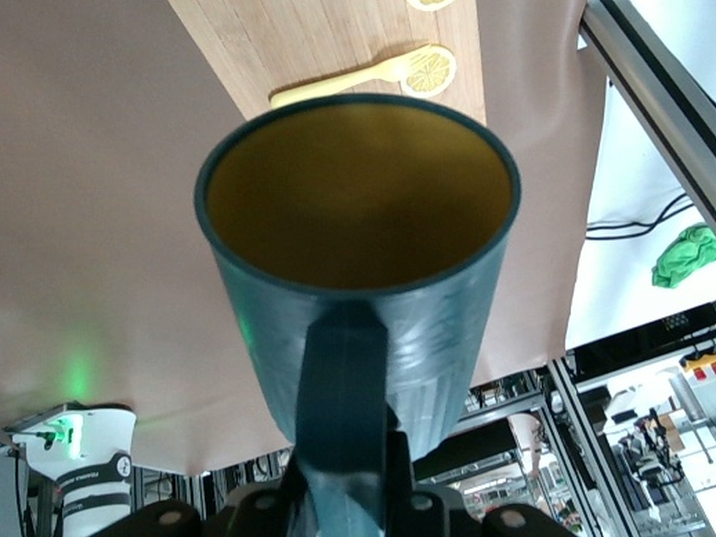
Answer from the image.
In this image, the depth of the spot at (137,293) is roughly 76 cm.
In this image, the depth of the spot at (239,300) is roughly 13 cm.
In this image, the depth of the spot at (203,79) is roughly 50 cm.
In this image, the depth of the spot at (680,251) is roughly 107 cm.
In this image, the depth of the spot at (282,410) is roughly 15 cm.
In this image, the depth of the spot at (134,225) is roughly 64 cm.
